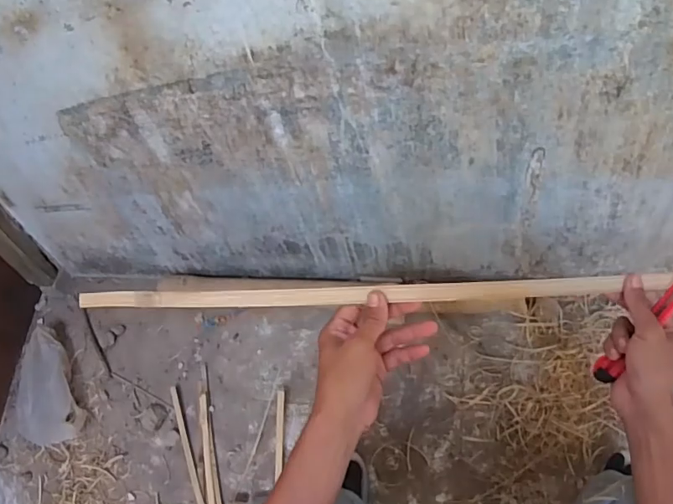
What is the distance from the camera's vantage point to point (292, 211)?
1.000 m

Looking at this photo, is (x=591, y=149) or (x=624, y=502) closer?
(x=624, y=502)

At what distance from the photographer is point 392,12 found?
625 mm

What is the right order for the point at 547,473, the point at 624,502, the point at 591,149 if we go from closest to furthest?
the point at 624,502
the point at 591,149
the point at 547,473

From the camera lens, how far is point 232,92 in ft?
2.522

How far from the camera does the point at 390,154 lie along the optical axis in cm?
84.2

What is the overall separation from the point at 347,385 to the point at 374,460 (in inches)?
22.10

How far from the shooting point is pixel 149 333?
1.193m

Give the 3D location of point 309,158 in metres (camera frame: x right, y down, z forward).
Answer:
(-0.046, -0.158, 0.874)

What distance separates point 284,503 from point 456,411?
608mm

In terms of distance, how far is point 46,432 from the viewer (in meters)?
1.059

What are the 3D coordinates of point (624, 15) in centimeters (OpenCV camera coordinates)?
(36.8, -31.4, 54.9)

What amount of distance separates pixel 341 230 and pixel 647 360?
713 mm

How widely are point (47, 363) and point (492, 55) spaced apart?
3.827 ft

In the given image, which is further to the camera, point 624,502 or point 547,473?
point 547,473

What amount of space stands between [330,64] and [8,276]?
1055 mm

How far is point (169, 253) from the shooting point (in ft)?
3.850

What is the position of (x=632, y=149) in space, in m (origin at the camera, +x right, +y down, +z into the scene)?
(0.475, -0.169, 0.729)

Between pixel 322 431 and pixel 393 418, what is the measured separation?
570 mm

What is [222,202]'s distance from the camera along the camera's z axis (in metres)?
0.994

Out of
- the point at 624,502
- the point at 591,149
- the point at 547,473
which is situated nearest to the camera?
the point at 624,502

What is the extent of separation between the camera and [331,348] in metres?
0.467
